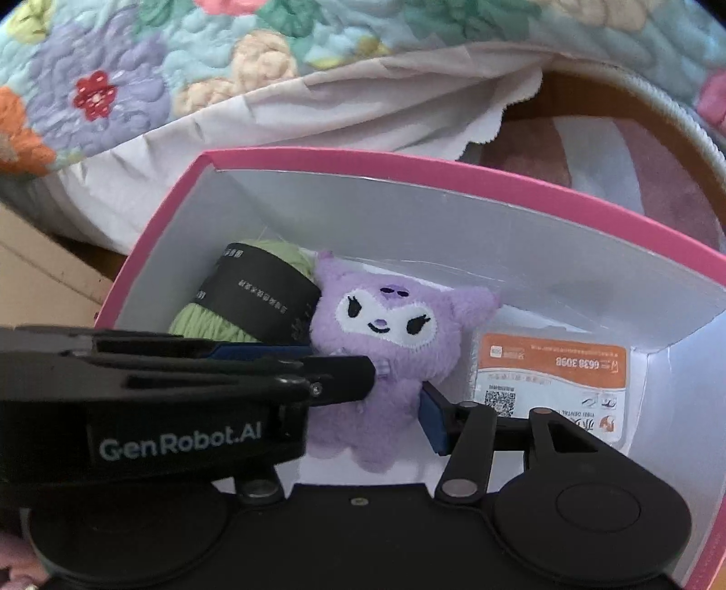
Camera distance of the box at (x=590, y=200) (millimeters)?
That's 87 mm.
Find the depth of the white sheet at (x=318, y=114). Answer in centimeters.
Looks like 18.8 cm.
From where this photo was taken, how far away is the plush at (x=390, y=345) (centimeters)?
15.2 cm.
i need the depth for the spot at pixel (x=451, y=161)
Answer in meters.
About 0.108 m from the camera.
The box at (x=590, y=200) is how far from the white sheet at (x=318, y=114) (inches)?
Roughly 6.7 in.
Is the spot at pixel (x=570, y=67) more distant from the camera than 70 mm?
Yes
